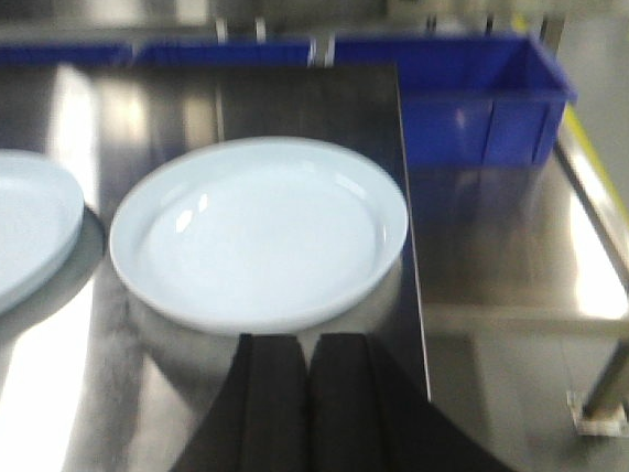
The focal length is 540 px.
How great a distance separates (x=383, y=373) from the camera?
0.327 feet

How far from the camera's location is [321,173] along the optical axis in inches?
15.57

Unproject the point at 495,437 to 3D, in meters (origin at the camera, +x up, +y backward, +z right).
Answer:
(-0.392, -1.085, 0.352)

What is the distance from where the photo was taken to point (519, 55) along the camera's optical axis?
1.07 meters

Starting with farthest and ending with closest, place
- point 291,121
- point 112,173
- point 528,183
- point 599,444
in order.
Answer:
point 599,444 → point 528,183 → point 291,121 → point 112,173

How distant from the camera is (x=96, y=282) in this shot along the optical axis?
325mm

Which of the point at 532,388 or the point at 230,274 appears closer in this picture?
the point at 230,274

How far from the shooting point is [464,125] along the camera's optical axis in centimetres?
96.6

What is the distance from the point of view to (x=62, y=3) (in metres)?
0.56

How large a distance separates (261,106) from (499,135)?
1.972ft

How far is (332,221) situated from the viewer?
0.36m

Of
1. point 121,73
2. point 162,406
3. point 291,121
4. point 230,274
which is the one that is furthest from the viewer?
point 121,73

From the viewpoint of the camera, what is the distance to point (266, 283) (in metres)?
0.32

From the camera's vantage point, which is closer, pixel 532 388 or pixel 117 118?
pixel 117 118

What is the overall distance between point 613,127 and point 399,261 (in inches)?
64.57

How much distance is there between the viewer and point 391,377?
0.10 metres

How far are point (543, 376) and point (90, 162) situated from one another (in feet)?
3.38

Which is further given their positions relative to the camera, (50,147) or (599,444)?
(599,444)

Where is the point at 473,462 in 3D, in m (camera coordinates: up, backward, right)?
(-0.031, -0.076, 0.022)

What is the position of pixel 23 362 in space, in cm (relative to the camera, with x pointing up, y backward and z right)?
(-6.5, -28.3, -15.1)

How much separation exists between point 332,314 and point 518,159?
80.0 centimetres

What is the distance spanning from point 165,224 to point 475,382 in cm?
96.7

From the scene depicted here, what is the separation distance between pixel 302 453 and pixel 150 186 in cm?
32.2
